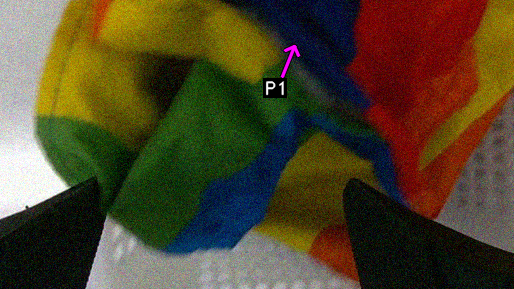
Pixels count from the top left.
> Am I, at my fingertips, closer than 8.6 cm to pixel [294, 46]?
yes
